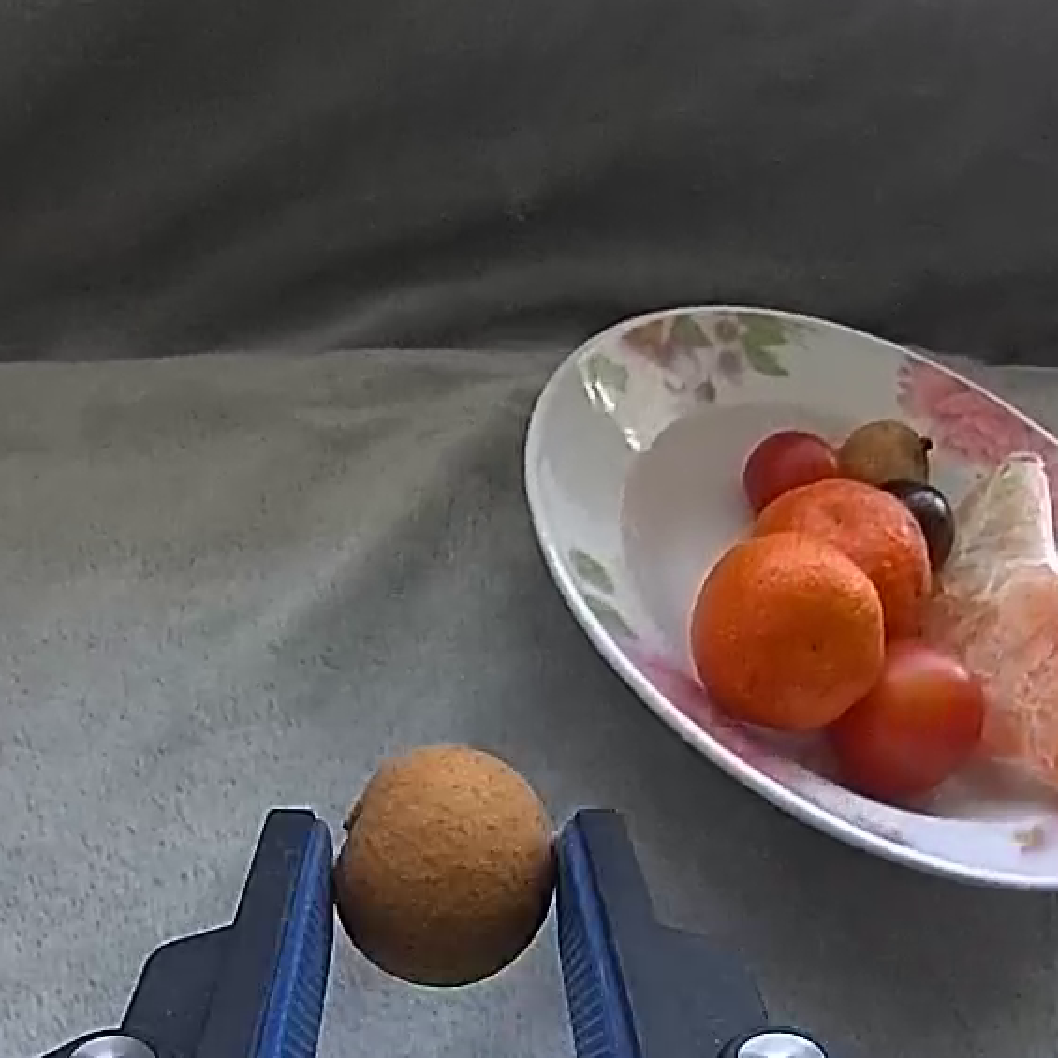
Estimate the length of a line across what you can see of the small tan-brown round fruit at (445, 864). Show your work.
Physical size ≈ 2.6 cm
Edges: (422, 984), (469, 749)
Apparent size = √((469 - 422)² + (984 - 749)²) = 240 px
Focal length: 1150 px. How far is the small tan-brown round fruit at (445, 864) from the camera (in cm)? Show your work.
Distance from the camera = focal length · physical size / apparent size = 1150 · 2.6 / 240 = 12.5 cm
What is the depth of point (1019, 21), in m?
0.318
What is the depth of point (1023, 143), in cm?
35.3
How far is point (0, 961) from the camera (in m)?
0.162
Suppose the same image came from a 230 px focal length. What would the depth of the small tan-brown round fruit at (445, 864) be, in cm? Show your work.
Distance from the camera = focal length · physical size / apparent size = 230 · 2.6 / 240 = 2.5 cm
